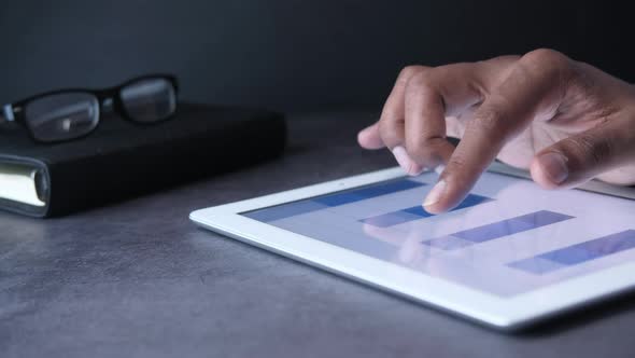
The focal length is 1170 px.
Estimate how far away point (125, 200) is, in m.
0.710
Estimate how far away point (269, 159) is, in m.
0.823
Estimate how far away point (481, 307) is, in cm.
47.2
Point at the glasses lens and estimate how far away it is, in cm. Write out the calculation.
Pixel: (62, 115)
Edge pixels: (26, 122), (98, 110)
Span in the image = sqrt((98 - 26)**2 + (122 - 110)**2) = 73 px
Real span ~ 4.8 cm
Depth = focal length * real span / span in the image = 1170 * 4.8 / 73 = 76.9 cm
